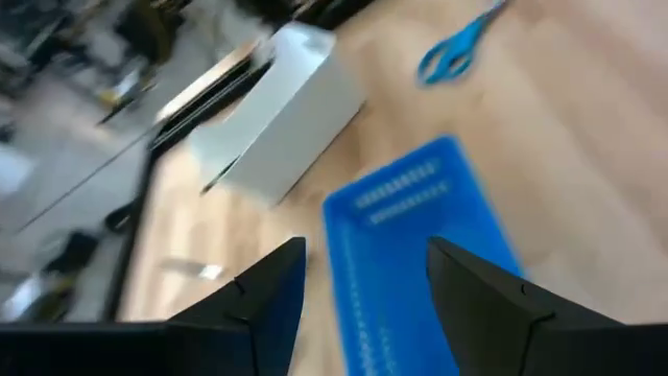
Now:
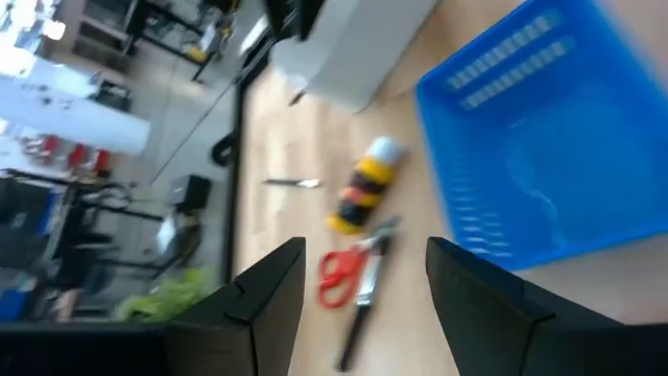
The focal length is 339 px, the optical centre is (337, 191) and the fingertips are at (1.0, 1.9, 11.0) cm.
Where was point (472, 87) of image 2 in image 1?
[373, 208]
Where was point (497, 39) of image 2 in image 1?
[396, 173]
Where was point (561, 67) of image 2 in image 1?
[444, 201]
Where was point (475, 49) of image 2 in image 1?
[378, 178]
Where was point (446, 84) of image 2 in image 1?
[351, 203]
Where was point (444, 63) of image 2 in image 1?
[352, 184]
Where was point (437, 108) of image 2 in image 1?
[342, 222]
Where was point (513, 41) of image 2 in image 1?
[408, 177]
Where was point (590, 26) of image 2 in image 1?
[461, 180]
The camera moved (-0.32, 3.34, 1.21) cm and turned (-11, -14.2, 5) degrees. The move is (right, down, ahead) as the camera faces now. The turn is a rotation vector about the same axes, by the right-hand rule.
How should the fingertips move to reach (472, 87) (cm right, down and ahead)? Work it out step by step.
In image 1: (373, 208)
Lens distortion: small
With the camera's turn undone = (373, 208) rotated by (11, 14.2, -5) degrees = (462, 134)
Shift in y = 134 - 87 = 47 px
Pixels from centre = 134 - 191 = -57 px
Depth = (focal length * move down - pixels from centre * move ahead) / shift = (339 * 3.34 - (-57) * 1.21) / 47 = (1132.26 - (-68.97)) / 47 = 1201.23 / 47 = 25.6 cm
Right of the camera = (x - centre x) * depth / focal length = (472 - 337) * 25.6 / 339 = 10.2 cm
Down from the camera = (y - centre y) * depth / focal length = (87 - 191) * 25.6 / 339 = -7.9 cm
Offset = (right, down, depth) - fingertips = (10.2, -7.9, 25.6) - (1.0, 1.9, 11.0) = (9.2, -9.8, 14.6) cm
Between the fingers? no
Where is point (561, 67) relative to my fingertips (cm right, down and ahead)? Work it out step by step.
In image 1: (444, 201)
Lens distortion: small
With the camera's turn undone = (444, 201) rotated by (11, 14.2, -5) degrees = (547, 118)
Shift in y = 118 - 67 = 51 px
Pixels from centre = 118 - 191 = -73 px
Depth = (focal length * move down - pixels from centre * move ahead) / shift = (339 * 3.34 - (-73) * 1.21) / 51 = (1132.26 - (-88.33)) / 51 = 1220.59 / 51 = 23.9 cm
Right of the camera ≈ 16.0 cm
Down from the camera ≈ -8.8 cm
Offset = (right, down, depth) - fingertips = (16.0, -8.8, 23.9) - (1.0, 1.9, 11.0) = (15.0, -10.7, 12.9) cm
Between the fingers? no
